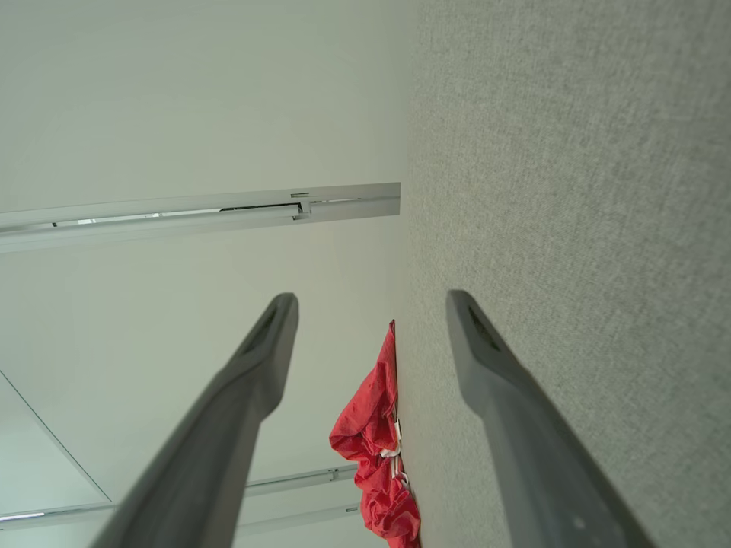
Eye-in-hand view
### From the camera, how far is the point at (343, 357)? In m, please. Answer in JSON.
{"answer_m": 1.011}

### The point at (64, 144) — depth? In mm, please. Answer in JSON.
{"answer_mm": 623}

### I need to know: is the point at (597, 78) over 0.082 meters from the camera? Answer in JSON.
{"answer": true}

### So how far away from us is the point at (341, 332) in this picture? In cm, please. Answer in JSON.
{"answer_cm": 95.9}

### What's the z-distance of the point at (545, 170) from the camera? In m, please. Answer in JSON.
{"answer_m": 0.160}

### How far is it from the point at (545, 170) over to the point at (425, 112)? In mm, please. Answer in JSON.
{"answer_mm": 162}

